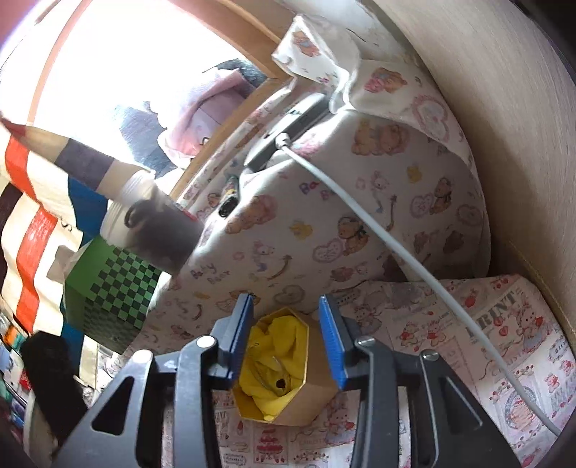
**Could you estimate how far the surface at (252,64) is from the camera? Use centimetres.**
Looks like 23 centimetres.

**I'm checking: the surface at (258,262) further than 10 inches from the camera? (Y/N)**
N

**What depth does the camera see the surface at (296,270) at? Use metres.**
The surface at (296,270) sits about 0.20 metres away.

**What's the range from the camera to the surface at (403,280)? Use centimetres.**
20 centimetres or so.

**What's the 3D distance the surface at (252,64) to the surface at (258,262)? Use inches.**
It comes to 11 inches.

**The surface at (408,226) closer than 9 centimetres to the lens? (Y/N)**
N

